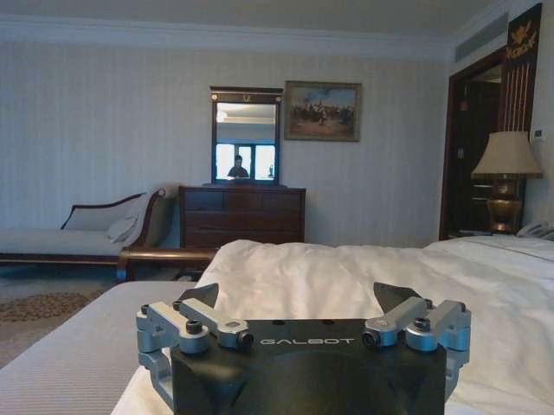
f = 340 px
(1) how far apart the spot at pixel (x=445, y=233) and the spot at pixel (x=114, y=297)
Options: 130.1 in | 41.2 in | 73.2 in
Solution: 130.1 in
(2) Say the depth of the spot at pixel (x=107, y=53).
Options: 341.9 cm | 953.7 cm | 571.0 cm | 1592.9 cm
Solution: 341.9 cm
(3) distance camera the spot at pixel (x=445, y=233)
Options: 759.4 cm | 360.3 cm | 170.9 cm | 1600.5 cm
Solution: 360.3 cm
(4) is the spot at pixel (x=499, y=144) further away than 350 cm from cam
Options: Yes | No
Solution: No
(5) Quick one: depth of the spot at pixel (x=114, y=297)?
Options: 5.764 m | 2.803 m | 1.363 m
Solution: 1.363 m
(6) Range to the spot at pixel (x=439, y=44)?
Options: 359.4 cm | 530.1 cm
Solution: 359.4 cm
